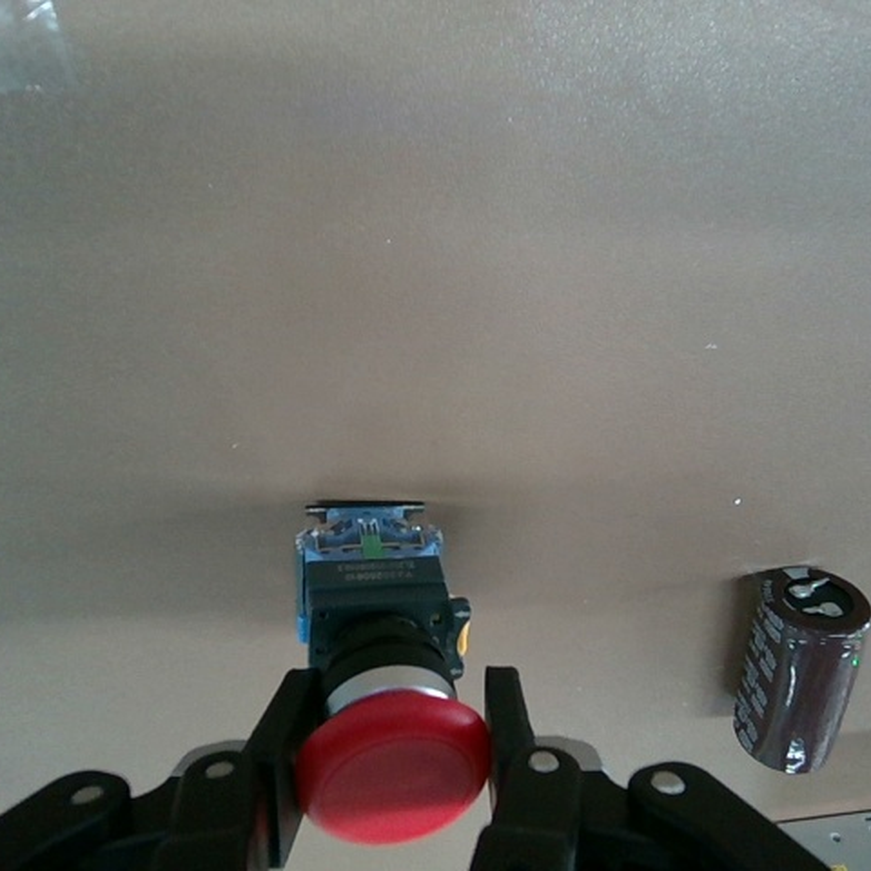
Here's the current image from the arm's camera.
Scanning the image from left to right, is the red button at (398, 763) passed before the dark cylinder at (810, 626)?
1: yes
2: no
1

Which of the red button at (398, 763) or the dark cylinder at (810, 626) would a right-to-left scan of the image pass over first?
1: the dark cylinder
2: the red button
1

Is it true that the dark cylinder at (810, 626) is closer to the camera than the red button at (398, 763)?
1: yes
2: no
2

